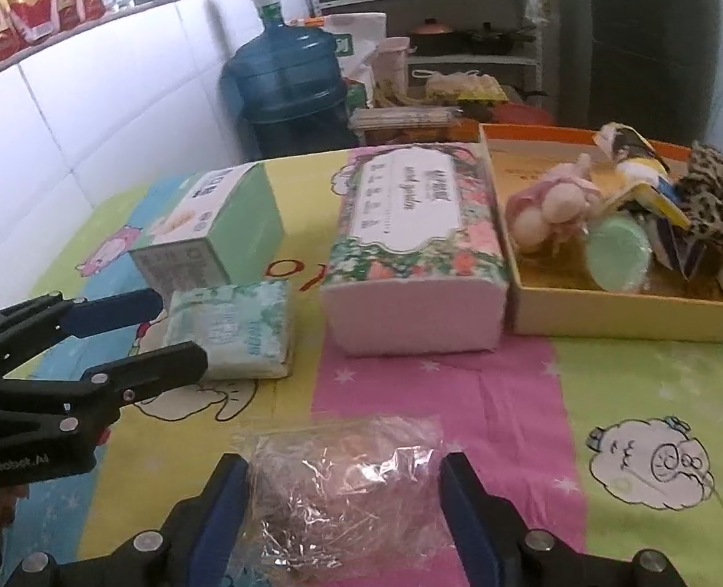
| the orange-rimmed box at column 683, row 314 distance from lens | 17.3 centimetres |
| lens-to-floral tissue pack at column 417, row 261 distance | 17.9 centimetres |
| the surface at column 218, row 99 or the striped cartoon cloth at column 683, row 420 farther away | The surface at column 218, row 99 |
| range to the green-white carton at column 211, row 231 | 21.9 centimetres |
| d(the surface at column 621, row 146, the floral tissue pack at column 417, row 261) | 18.1 centimetres |
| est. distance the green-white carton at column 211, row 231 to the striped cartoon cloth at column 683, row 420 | 27.7 centimetres |
